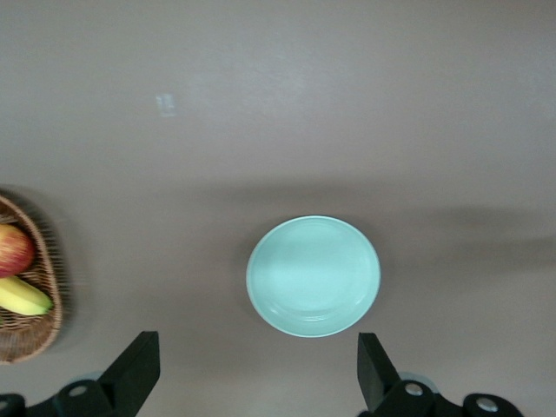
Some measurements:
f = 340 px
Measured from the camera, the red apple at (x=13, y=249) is 17.6 in away.
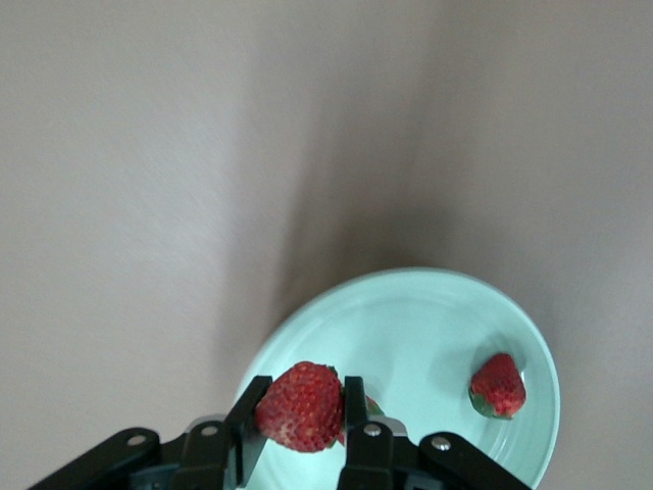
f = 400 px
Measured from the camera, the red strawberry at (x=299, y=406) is 5.6 in away.
